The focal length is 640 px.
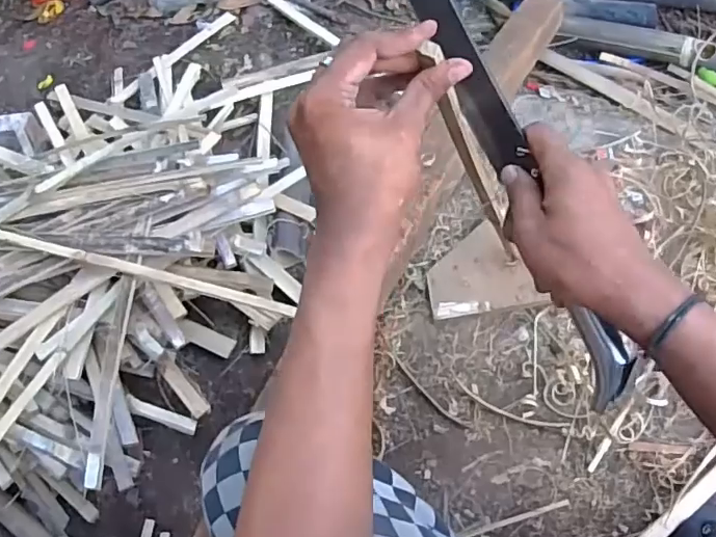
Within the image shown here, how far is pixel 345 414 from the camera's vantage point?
13.67 inches

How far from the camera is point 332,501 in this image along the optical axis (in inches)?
13.20

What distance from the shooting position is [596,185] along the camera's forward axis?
35.4cm

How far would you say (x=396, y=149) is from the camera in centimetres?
36.5

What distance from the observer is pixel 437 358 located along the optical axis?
792 millimetres

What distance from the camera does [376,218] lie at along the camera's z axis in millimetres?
362

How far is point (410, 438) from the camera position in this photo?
0.757 m

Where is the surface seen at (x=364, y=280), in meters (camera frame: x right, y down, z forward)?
(0.004, 0.007, 0.361)

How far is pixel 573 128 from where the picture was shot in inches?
36.84

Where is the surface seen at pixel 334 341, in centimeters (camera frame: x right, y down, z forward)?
(-1.3, 4.0, 35.2)

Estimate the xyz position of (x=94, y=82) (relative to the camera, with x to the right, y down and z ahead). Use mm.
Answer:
(-544, -376, 1176)

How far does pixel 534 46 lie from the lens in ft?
3.209
